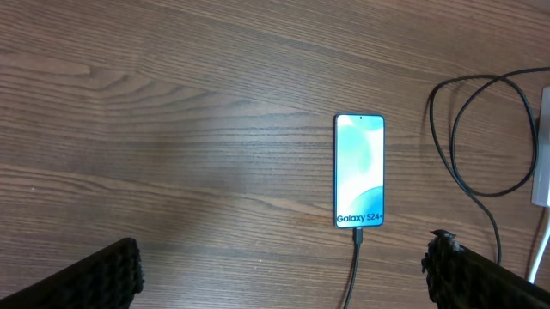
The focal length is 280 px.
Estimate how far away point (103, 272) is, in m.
0.075
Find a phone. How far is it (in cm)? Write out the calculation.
Location: (359, 129)
Edge pixels: (358, 227), (359, 114)
Apparent span = √((359 − 358)² + (227 − 114)²) = 113 px
Actual span ≈ 15.7 cm
Distance from the camera = focal length × actual span / apparent span = 280 × 15.7 / 113 = 38.9 cm
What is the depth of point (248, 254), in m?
0.362
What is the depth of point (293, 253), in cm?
37.6
